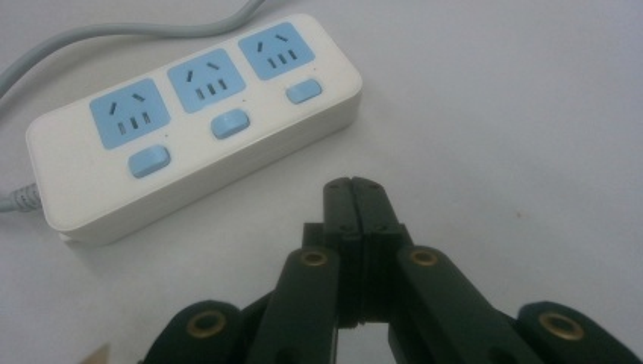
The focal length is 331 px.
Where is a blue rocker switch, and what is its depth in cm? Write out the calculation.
Pixel: (231, 123)
Opposite edges: (212, 131), (247, 114)
Apparent size = sqrt((247 - 212)^2 + (131 - 114)^2) = 39 px
Actual size: about 1.9 cm
Depth = focal length * actual size / apparent size = 331 * 1.9 / 39 = 16.1 cm
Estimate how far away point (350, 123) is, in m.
0.199
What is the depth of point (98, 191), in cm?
15.1
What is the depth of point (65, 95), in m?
0.209
